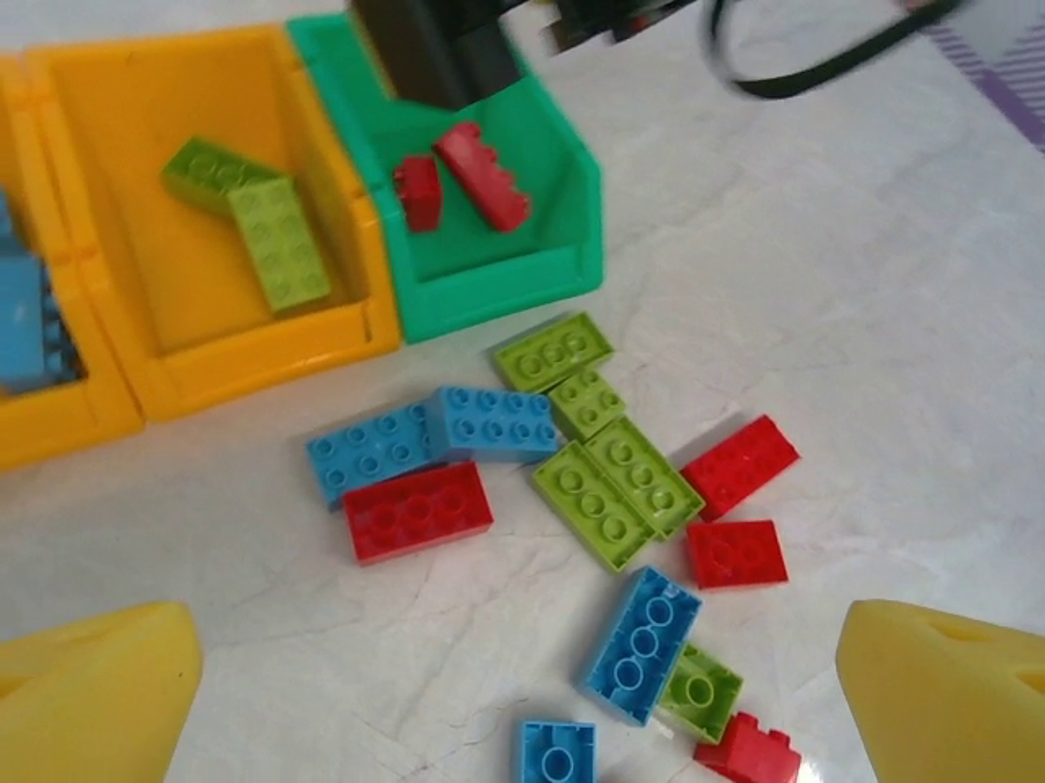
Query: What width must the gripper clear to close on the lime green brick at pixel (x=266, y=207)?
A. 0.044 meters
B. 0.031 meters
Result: B.
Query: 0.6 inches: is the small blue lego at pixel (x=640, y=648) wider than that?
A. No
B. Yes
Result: B.
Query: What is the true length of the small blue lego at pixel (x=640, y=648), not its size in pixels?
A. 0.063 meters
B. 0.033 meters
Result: A.
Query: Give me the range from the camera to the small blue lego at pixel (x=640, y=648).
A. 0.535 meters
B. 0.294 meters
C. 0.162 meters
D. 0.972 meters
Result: B.
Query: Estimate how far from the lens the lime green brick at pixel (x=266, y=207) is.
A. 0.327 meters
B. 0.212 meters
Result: A.
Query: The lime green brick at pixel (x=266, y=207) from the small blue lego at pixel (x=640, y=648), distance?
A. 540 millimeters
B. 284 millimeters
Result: B.
